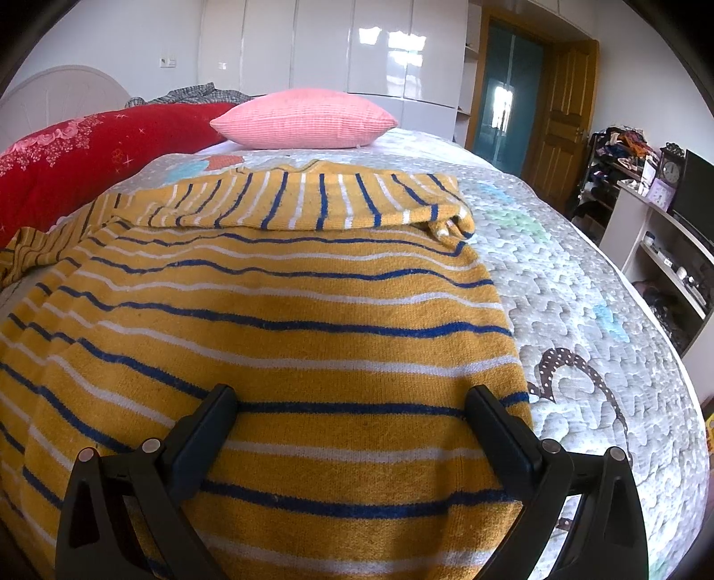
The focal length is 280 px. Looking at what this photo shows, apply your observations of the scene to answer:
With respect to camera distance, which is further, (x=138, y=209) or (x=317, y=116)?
(x=317, y=116)

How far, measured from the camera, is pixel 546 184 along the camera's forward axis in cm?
198.4

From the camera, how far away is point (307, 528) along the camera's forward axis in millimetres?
64

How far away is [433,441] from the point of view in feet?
0.287

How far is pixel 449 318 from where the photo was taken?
0.444 ft

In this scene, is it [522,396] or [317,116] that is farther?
[317,116]

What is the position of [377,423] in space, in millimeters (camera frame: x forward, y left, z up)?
(94, -9, -42)

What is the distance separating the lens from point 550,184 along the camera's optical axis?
191.3cm

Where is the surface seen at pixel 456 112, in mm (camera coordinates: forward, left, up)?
(1603, -797, 1495)

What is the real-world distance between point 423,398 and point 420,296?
62 mm

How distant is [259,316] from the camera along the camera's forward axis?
129mm

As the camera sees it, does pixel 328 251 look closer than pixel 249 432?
No

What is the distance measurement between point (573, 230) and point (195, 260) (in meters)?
0.471

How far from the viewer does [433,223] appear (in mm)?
199

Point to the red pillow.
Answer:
(89,156)

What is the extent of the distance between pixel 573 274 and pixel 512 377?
186 mm

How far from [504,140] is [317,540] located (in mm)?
3440

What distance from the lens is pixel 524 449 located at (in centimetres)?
6.0

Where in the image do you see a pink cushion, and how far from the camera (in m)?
(303, 118), 0.476 m
